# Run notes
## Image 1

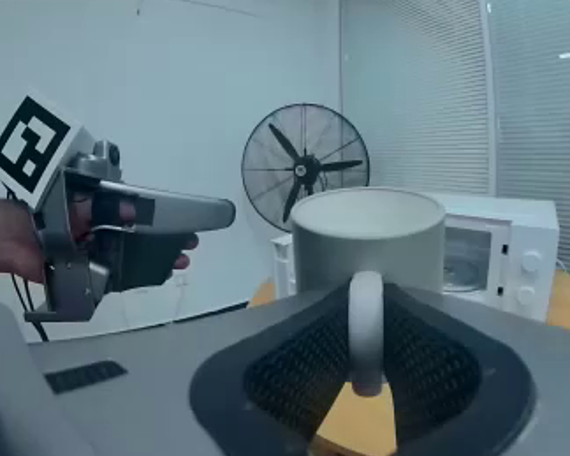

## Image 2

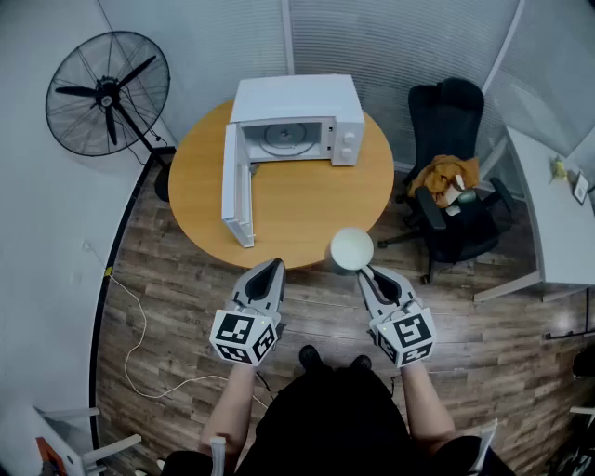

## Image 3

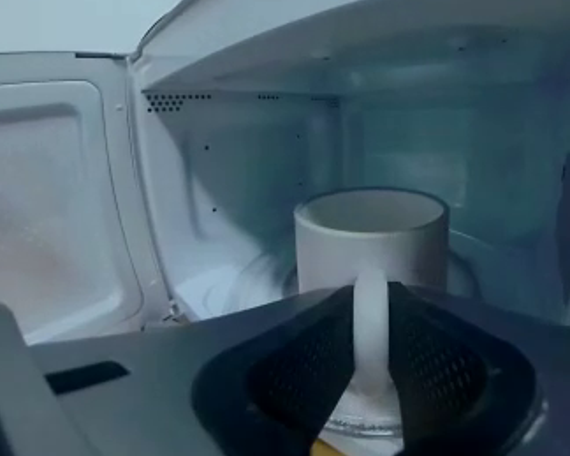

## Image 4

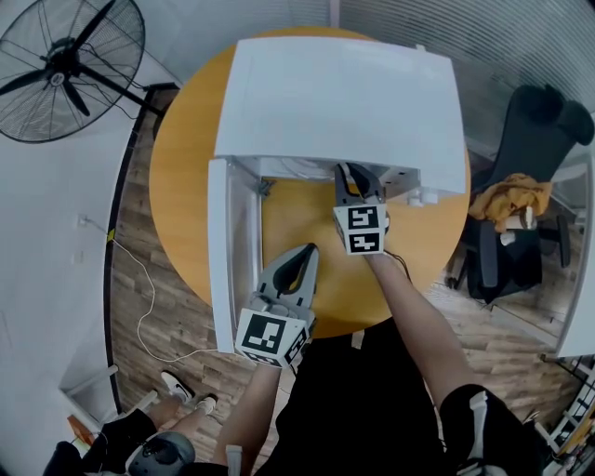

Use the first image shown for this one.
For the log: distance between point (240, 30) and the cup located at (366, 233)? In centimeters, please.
199.4
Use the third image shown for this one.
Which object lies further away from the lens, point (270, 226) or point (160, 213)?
point (270, 226)
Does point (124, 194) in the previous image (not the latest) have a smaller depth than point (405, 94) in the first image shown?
yes
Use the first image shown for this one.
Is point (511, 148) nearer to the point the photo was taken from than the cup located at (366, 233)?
no
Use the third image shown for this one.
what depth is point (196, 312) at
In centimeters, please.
23.3
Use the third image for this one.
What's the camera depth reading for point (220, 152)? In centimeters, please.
26.7
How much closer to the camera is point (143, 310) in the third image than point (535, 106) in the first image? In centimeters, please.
39.1
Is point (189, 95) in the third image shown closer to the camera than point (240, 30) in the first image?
yes
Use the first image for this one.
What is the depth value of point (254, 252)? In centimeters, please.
195.3
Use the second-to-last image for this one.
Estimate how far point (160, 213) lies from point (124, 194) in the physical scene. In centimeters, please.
3.5
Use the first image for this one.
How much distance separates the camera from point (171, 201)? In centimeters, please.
19.9
